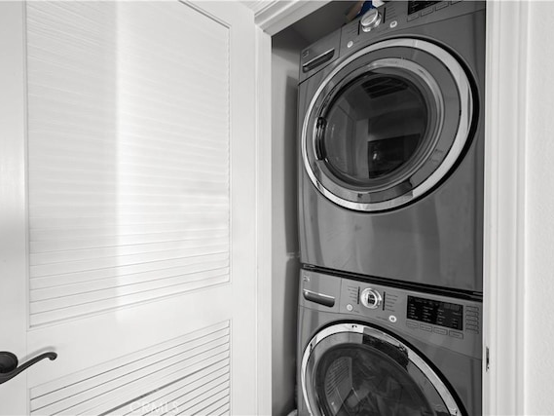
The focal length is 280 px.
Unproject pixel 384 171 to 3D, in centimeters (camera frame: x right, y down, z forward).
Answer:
(39, -13, 101)

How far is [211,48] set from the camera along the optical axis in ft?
3.44

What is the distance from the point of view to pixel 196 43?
1004 millimetres

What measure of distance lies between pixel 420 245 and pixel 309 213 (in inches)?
18.2

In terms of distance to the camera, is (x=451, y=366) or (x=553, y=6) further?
(x=451, y=366)

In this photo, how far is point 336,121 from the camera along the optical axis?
1.13m

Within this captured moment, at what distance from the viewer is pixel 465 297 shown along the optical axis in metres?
0.81

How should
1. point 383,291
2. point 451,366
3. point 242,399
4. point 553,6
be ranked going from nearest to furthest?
point 553,6, point 451,366, point 383,291, point 242,399

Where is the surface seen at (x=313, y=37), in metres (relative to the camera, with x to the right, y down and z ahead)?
(0.20, -0.96, 1.55)

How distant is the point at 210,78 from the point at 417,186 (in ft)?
2.73

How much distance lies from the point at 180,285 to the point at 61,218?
1.36ft

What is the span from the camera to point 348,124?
1.10 meters

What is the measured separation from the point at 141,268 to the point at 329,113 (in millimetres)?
905

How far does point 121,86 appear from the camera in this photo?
829mm

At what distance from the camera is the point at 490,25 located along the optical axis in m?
0.61

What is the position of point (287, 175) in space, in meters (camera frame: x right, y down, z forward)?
(0.06, -0.17, 1.45)

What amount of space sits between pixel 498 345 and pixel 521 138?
0.43 meters

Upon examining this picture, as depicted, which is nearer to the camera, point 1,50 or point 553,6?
point 553,6

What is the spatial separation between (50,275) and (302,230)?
87 centimetres

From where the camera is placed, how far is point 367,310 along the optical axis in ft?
3.29

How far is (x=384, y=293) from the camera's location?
3.17 feet

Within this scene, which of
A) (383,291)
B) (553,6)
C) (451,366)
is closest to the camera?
(553,6)

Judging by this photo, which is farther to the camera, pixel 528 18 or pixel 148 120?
pixel 148 120
